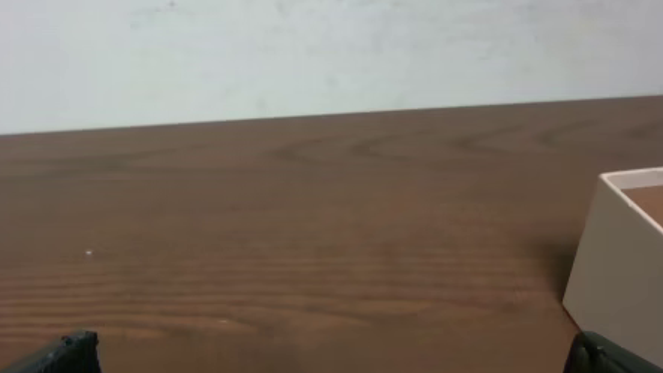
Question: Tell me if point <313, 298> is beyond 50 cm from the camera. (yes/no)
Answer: no

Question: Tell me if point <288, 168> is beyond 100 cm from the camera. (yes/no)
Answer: no

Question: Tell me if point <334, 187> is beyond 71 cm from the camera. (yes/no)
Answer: no

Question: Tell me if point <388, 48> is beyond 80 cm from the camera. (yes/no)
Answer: no

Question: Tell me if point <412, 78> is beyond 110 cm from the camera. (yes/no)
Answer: no

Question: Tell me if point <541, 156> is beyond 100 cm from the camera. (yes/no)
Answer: no

